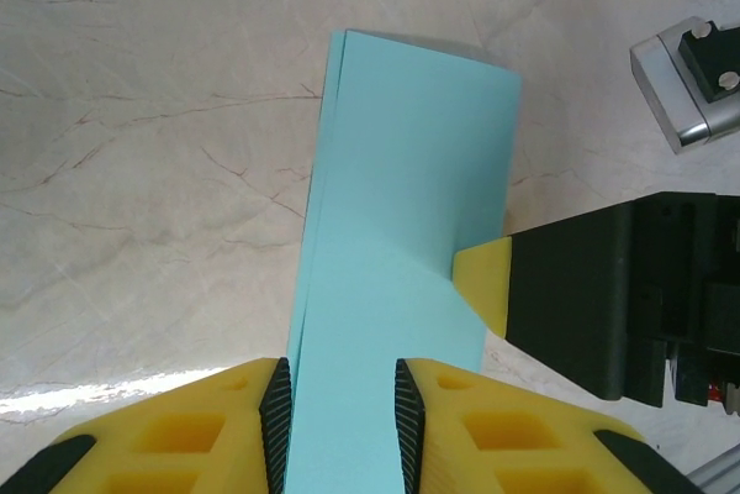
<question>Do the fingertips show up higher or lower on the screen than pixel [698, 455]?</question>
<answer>Higher.</answer>
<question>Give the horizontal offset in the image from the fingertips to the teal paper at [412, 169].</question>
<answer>Right 30 millimeters.</answer>
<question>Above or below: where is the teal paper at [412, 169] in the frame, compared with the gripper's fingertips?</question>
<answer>Above.</answer>
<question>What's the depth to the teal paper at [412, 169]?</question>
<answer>201 millimeters.</answer>
